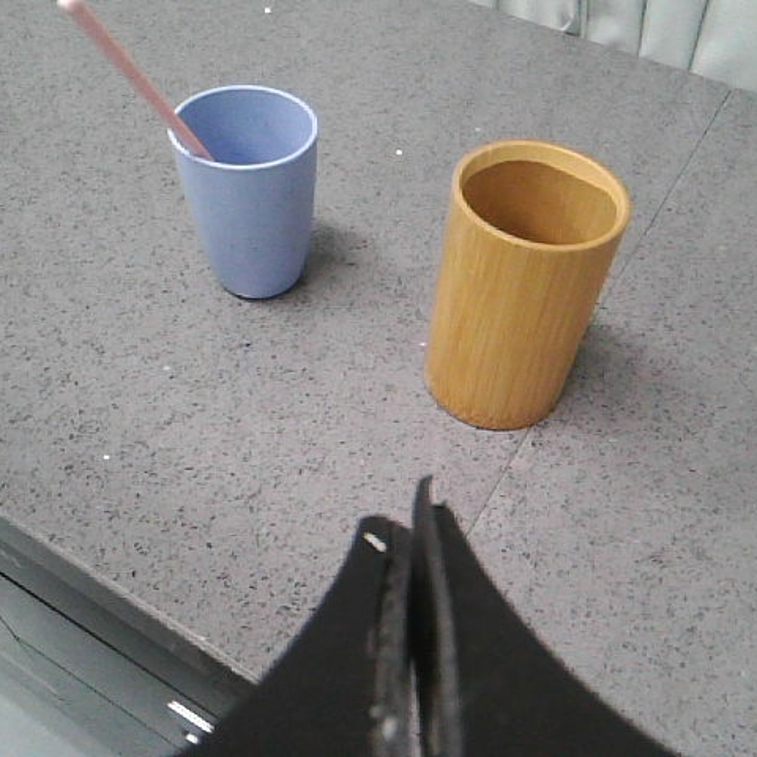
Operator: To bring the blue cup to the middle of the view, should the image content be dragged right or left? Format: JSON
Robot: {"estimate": "right"}
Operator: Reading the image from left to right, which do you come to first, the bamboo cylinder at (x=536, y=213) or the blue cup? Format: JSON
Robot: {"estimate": "the blue cup"}
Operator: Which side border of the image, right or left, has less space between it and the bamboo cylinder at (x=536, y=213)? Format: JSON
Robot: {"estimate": "right"}
